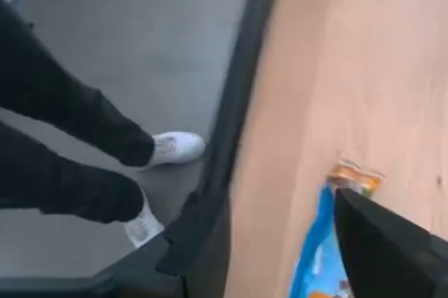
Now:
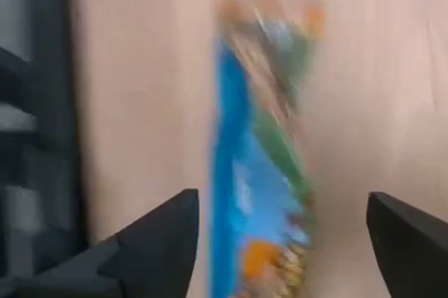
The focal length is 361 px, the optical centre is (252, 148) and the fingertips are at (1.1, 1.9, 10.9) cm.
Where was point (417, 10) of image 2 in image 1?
[428, 195]
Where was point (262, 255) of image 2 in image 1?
out of view
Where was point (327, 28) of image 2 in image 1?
[379, 190]
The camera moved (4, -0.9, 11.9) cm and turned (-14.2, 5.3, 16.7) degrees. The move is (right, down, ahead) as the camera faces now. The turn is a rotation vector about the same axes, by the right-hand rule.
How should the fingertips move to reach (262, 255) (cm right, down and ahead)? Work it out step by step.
Same point in image 1: out of view, so can't triangulate
Depth by eye ≈ 11.5 cm
Right of the camera = (x - centre x) × depth / focal length = (262 - 252) × 11.5 / 361 = 0.3 cm
Down from the camera = (y - centre y) × depth / focal length = (255 - 148) × 11.5 / 361 = 3.4 cm
Offset = (right, down, depth) - fingertips = (0.3, 3.4, 11.5) - (1.1, 1.9, 10.9) = (-0.8, 1.5, 0.6) cm
Would the fingertips close on that exact spot? maybe
